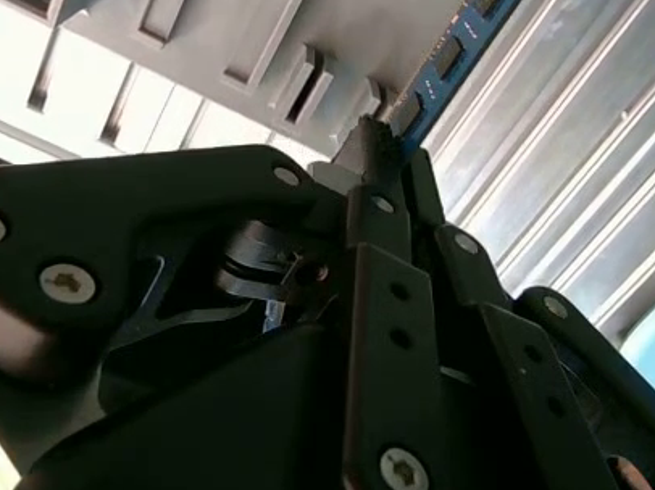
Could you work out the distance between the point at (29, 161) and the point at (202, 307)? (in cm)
approx 29 centimetres

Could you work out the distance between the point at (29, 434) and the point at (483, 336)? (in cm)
approx 6 centimetres

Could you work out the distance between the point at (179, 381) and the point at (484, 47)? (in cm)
approx 11 centimetres

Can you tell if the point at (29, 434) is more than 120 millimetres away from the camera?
No

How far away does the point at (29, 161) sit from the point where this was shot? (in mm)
The point at (29, 161) sits about 352 millimetres away.

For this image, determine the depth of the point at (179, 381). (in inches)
Around 3 inches.

